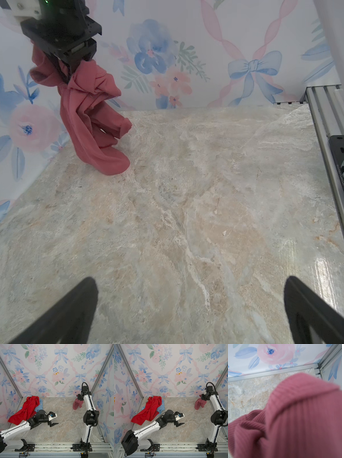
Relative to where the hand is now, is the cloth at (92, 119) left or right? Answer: Left.
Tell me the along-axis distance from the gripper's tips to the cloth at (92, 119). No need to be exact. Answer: About 15 inches.
